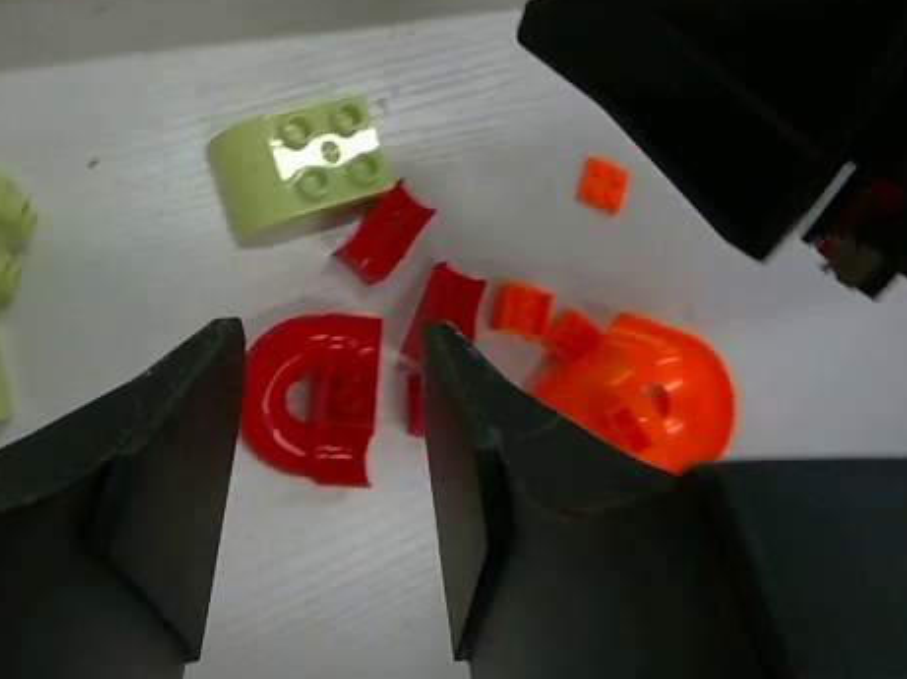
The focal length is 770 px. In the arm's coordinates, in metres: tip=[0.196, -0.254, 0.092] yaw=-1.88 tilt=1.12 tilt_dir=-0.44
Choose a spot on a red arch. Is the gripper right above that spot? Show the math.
Red arch: pixel (319, 408)
Where the gripper would land: (283, 361)
Error right in the picture ≈ 0.010 m
Error up in the picture ≈ -0.012 m
Picture right, in the arm's axes = (cos(yaw), sin(yaw)) = (cos(-1.88), sin(-1.88)) = (-0.304, -0.953)
Picture up, in the arm's axes = (-sin(yaw), cos(yaw)) = (0.953, -0.304)
Move = error right × picture right + error up × picture up = 0.010 × (-0.304, -0.953) + (-0.012) × (0.953, -0.304) = (-0.014, -0.006) m
New position = tip + move = (0.196, -0.254) + (-0.014, -0.006) = (0.182, -0.260) m
Length of the move = √((-0.014)² + (-0.006)²) = 0.015 m
Lined up (within 0.02 m)? 0.015 < 0.02, so yes
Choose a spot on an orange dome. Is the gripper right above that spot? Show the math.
Orange dome: pixel (644, 388)
Where the gripper would land: (283, 361)
Error right in the picture ≈ 0.112 m
Error up in the picture ≈ -0.007 m
Picture right, in the arm's axes = (cos(yaw), sin(yaw)) = (cos(-1.88), sin(-1.88)) = (-0.304, -0.953)
Picture up, in the arm's axes = (-sin(yaw), cos(yaw)) = (0.953, -0.304)
Move = error right × picture right + error up × picture up = 0.112 × (-0.304, -0.953) + (-0.007) × (0.953, -0.304) = (-0.041, -0.105) m
New position = tip + move = (0.196, -0.254) + (-0.041, -0.105) = (0.155, -0.359) m
Length of the move = √((-0.041)² + (-0.105)²) = 0.113 m
Lined up (within 0.02 m)? 0.113 ≥ 0.02, so no
